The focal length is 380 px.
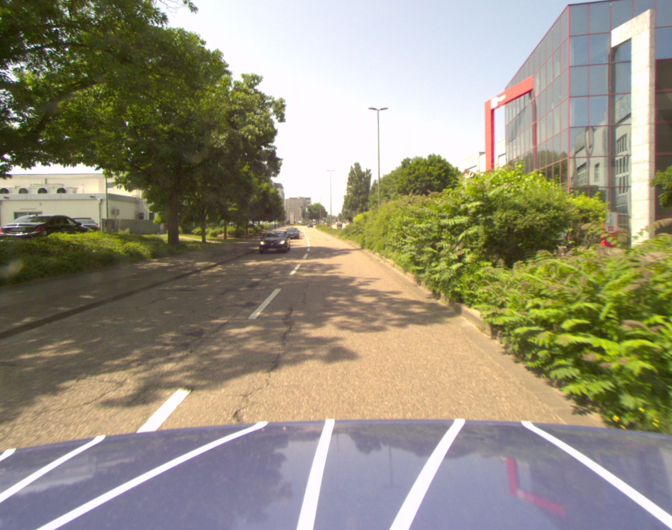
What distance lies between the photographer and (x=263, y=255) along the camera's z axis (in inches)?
873

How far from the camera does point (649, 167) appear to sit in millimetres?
25146

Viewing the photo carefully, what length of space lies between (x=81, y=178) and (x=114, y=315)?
43.4 meters

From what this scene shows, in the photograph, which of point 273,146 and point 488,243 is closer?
point 488,243

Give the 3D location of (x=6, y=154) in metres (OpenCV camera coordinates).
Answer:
(-9.14, -3.06, 10.25)

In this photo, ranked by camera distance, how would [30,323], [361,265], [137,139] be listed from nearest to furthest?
1. [30,323]
2. [361,265]
3. [137,139]

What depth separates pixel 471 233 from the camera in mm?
6723

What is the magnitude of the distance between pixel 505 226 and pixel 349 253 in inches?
615

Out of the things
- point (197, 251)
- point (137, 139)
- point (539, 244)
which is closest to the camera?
point (539, 244)

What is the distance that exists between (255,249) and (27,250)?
47.6 ft

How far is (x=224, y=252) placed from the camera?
2286 cm

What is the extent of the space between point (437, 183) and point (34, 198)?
47419 mm

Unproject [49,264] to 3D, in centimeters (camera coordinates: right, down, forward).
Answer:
(-846, -4, 1124)

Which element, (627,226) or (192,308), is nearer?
(192,308)

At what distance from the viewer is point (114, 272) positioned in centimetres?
1340

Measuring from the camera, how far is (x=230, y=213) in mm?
32301

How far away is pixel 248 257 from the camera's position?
824 inches

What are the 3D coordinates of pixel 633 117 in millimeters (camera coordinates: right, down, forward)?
(20485, -10138, 25787)

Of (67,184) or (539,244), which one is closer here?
(539,244)

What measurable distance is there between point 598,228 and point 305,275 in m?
8.36

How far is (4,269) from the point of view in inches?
437

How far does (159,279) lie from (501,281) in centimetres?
1003

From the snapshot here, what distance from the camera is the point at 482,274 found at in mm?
6202
